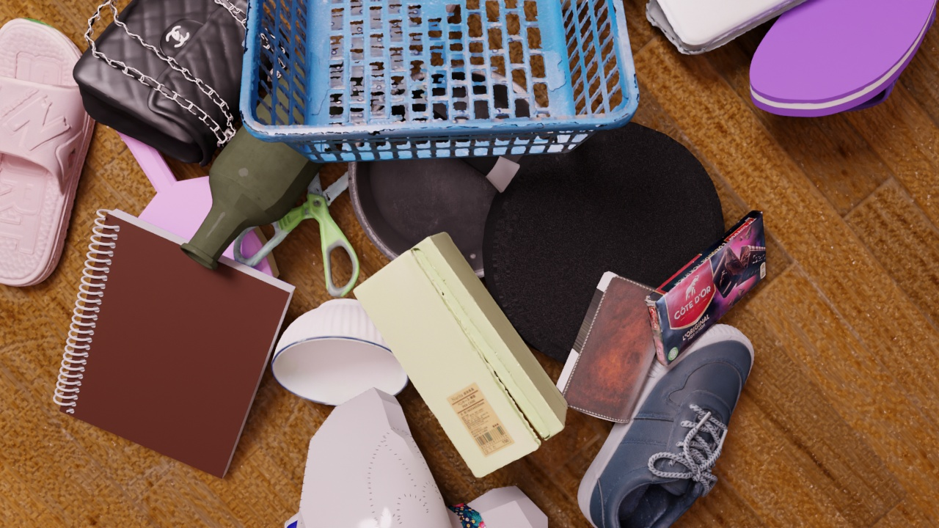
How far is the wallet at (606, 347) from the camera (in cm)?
59.1
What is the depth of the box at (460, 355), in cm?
55.8
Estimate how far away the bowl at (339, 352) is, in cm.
59.8
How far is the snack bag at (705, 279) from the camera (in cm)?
59.6
